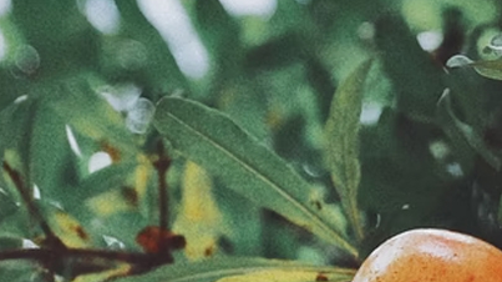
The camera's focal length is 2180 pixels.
The photo places the surface at [486, 218] at a depth of 79.3 cm.
The distance from the camera to the green leaf at [248, 167] is 75.0 cm.
The distance between the lens and the surface at [122, 74] is 98.0 cm.
Going straight from the surface at [96, 205] to the green leaf at [248, 167] covers 18.4 cm.
The z-distance from the camera to the surface at [96, 205] is 91.7 cm.
From the lens, the surface at [274, 186] is about 75.8 cm away.
